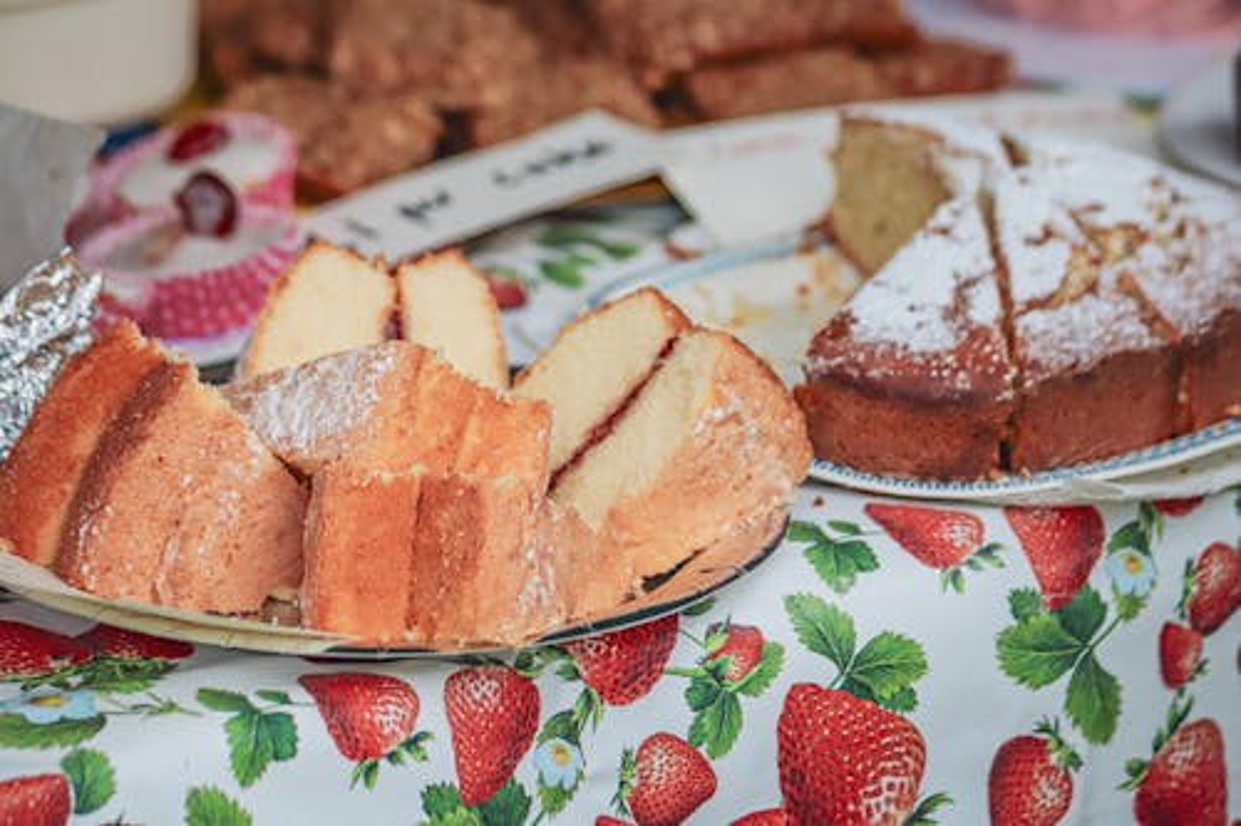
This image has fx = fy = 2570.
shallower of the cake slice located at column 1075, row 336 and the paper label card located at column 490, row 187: cake slice
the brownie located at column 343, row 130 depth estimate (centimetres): 97.3
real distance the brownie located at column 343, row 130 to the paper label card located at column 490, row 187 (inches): 3.0
